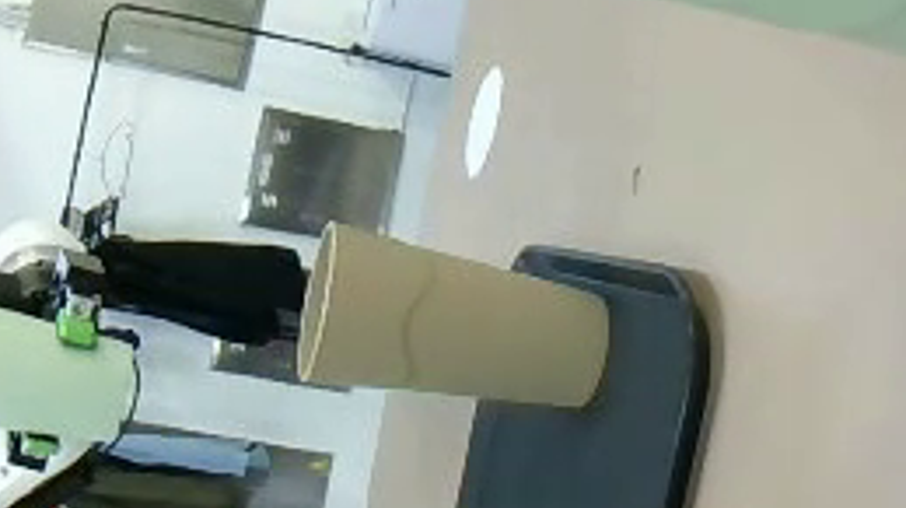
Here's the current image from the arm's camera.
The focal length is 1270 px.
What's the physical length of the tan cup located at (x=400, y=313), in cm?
16.4
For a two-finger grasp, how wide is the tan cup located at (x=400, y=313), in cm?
7.0
